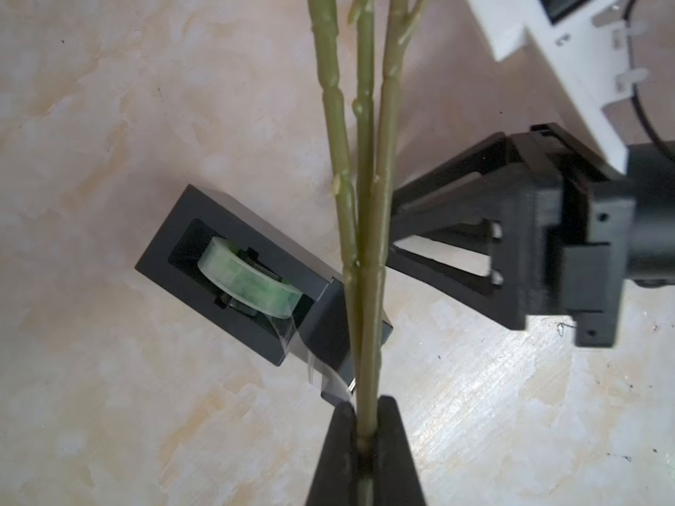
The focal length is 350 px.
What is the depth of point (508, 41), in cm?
12.4
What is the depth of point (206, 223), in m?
0.158
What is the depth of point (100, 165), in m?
0.208
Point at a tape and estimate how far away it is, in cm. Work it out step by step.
Pixel: (265, 295)
Endpoints: (204, 252), (292, 311)
Apparent span = sqrt((292 - 204)^2 + (311 - 252)^2) = 106 px
Actual span: about 4.5 cm
Depth = focal length * actual span / apparent span = 350 * 4.5 / 106 = 14.9 cm
